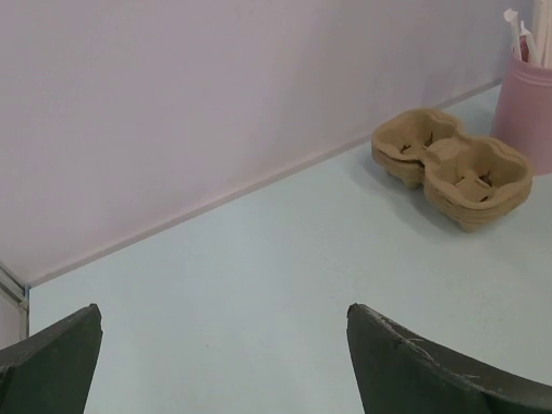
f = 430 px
Q1. Is the brown cup carrier more than 0.06 m in width?
A1. Yes.

Q2. What is the distance between the camera and the pink cup? Answer in metres.
A2. 0.522 m.

Q3. If you stretched a string from the pink cup near (534, 108) straight to the brown cup carrier near (476, 179), how long would it be? Answer in metres.
A3. 0.102 m.

